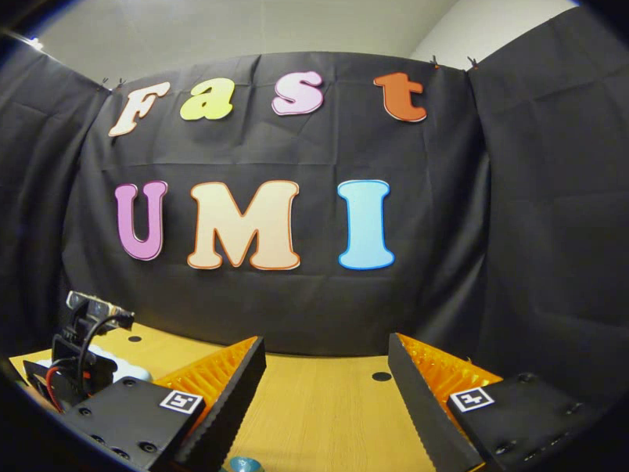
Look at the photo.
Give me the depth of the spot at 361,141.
About 786 mm from the camera.

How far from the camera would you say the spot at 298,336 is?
Roughly 747 mm from the viewpoint.

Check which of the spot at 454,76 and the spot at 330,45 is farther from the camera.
The more distant is the spot at 330,45.

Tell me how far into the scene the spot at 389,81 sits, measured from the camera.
Close to 802 mm.

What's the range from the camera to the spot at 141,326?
Looks like 778 mm.

